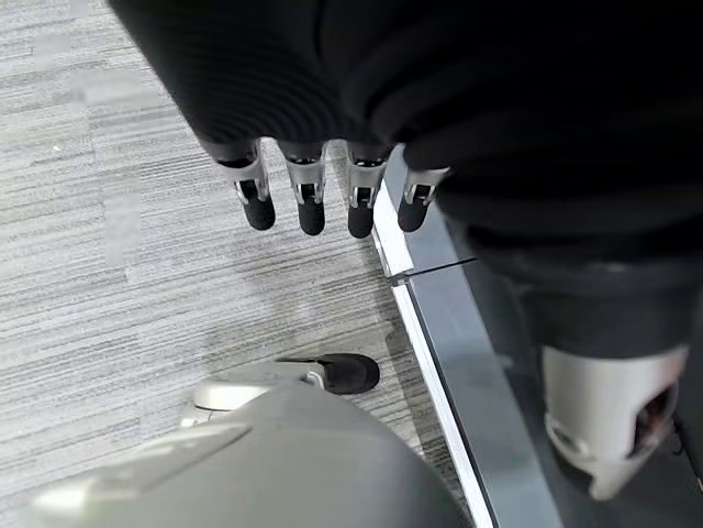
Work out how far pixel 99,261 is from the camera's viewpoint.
23.7 inches
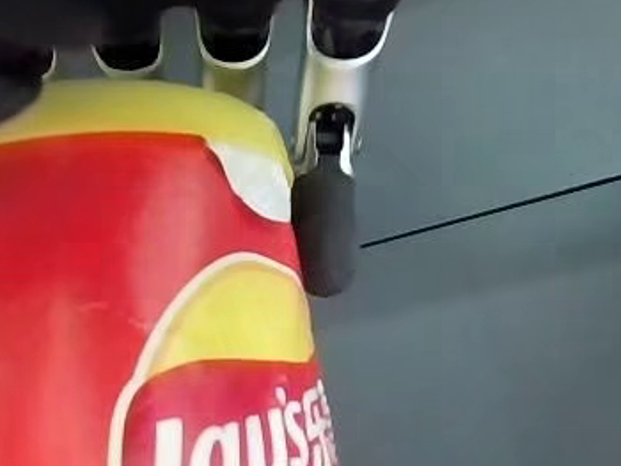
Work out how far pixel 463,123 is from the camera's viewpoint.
12.6 inches
